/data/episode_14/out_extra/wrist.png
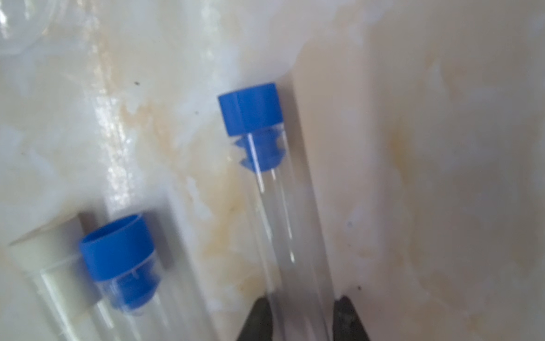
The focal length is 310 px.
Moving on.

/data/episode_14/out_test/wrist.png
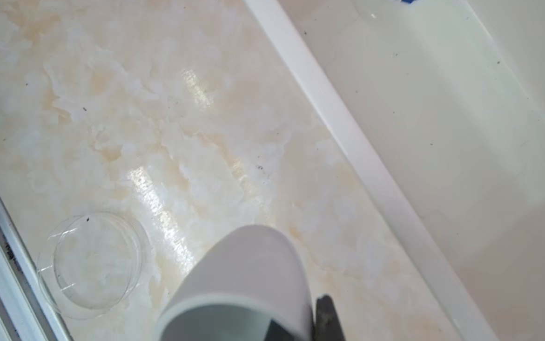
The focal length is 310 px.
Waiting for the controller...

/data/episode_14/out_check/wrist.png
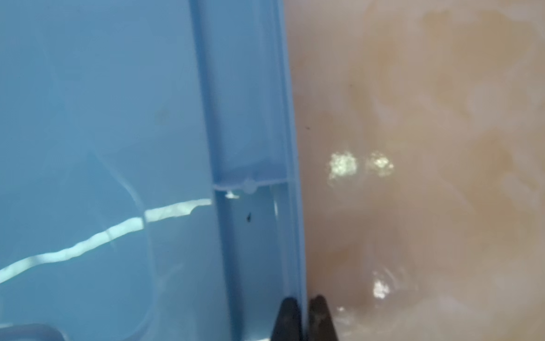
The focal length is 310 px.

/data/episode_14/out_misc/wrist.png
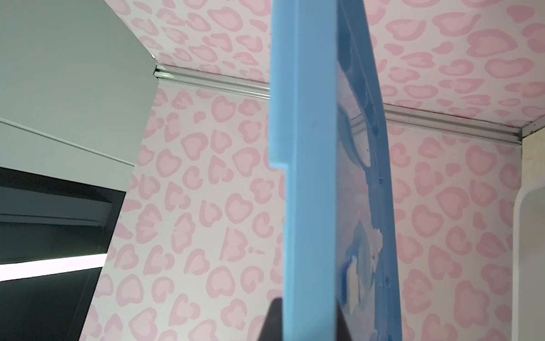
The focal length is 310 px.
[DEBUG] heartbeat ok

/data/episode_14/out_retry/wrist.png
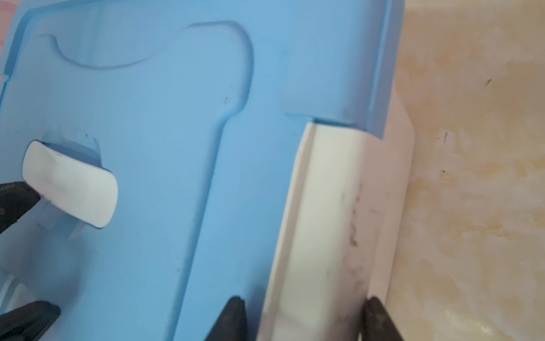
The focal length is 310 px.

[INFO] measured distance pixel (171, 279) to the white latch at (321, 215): 7 centimetres.
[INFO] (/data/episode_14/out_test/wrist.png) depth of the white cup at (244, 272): 9 centimetres.
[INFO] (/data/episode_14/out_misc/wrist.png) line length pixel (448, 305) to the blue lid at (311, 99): 79 centimetres.
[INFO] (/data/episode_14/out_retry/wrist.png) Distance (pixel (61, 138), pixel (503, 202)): 28 centimetres.
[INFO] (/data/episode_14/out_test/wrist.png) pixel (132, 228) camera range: 33 centimetres.
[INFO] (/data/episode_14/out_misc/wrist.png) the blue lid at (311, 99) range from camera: 7 centimetres.
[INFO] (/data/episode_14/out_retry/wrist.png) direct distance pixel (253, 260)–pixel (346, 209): 4 centimetres.
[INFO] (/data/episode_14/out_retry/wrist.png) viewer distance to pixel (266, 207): 10 centimetres.
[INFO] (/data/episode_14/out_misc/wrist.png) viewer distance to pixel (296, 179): 7 centimetres.
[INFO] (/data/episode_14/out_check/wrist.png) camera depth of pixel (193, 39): 8 centimetres.
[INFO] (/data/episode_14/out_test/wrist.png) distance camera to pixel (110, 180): 33 centimetres.
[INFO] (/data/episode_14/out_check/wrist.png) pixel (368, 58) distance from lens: 9 centimetres.
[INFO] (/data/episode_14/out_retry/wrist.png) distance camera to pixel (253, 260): 10 centimetres.
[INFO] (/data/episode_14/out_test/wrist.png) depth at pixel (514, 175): 29 centimetres.
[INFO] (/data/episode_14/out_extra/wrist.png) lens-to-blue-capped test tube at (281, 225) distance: 10 centimetres.
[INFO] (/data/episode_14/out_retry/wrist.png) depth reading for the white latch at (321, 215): 8 centimetres.
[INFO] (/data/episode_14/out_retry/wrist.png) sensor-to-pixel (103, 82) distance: 17 centimetres.
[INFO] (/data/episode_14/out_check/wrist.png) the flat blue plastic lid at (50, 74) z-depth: 9 centimetres.
